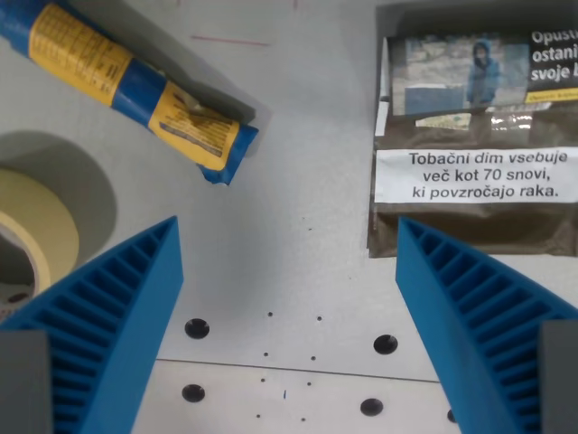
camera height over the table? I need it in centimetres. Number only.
32.9

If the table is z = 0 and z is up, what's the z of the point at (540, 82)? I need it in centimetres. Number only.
3.3

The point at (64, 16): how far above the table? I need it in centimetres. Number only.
2.3

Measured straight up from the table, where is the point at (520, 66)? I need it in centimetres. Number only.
3.3

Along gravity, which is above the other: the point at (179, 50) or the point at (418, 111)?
point at (418, 111)

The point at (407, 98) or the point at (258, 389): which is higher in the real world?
point at (407, 98)

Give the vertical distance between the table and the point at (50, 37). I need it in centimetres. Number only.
3.3

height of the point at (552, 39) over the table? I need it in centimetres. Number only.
3.1

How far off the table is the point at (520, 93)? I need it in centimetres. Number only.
3.1

